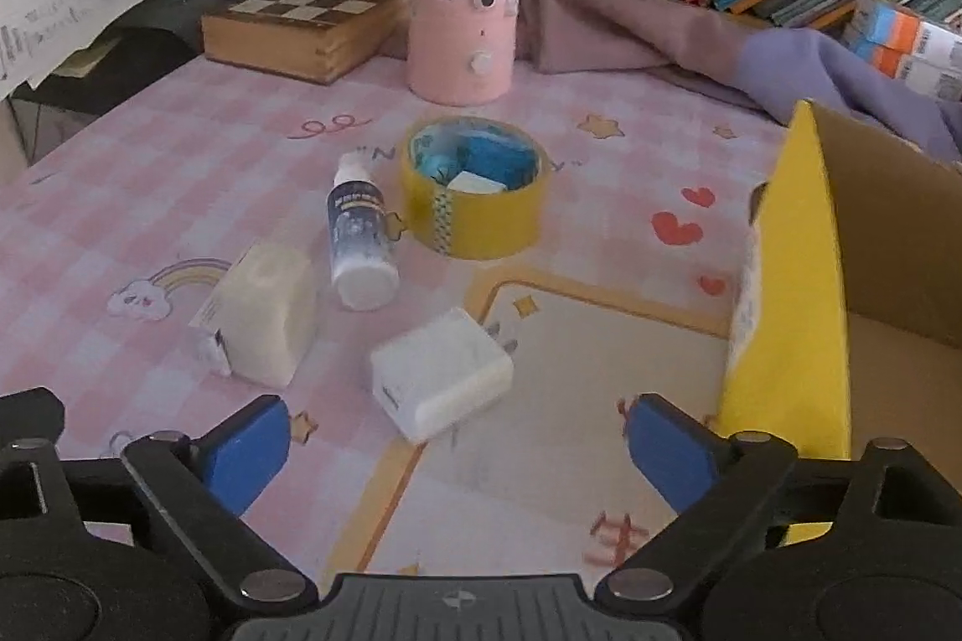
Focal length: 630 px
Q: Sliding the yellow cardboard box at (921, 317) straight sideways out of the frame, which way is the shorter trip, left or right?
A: Right.
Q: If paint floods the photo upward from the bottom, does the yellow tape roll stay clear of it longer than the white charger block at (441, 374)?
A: Yes.
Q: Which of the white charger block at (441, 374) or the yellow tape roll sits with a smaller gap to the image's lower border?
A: The white charger block.
